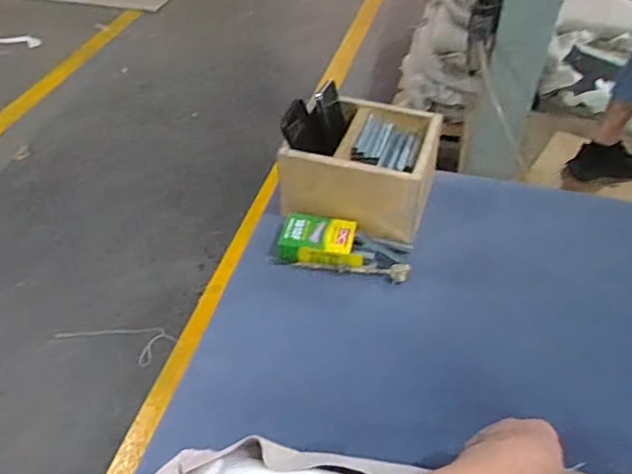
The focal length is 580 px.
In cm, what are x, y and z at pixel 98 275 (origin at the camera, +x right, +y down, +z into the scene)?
(-71.2, 12.4, 190.4)

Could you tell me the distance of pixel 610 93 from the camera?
1.78 meters

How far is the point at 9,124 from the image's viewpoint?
2.54 metres

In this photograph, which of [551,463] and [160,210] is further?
[160,210]

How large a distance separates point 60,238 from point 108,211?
0.20 meters

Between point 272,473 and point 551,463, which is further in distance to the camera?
point 272,473

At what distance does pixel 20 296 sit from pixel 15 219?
1.253ft

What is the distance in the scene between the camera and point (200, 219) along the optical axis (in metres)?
2.10

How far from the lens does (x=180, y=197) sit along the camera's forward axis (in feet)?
7.01

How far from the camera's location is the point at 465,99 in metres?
2.10

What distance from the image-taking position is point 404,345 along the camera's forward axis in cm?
86.1

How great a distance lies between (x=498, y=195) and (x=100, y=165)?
5.981 ft

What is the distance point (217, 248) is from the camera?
2.04 meters

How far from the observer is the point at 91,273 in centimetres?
191.1

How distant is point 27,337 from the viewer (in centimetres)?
173.7

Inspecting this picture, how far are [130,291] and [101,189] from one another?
571 mm

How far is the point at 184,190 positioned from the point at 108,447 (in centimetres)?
96.5

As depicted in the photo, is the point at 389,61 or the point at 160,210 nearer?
the point at 160,210

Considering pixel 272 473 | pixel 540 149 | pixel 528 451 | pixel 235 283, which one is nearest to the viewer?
pixel 528 451

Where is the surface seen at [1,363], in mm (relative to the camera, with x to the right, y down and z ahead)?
(-901, 363, 1668)

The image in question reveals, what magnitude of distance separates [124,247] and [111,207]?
0.23 m

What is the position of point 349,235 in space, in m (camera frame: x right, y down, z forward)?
(0.051, -0.003, 0.883)

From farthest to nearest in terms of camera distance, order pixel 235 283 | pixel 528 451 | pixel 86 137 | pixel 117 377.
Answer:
pixel 86 137, pixel 117 377, pixel 235 283, pixel 528 451
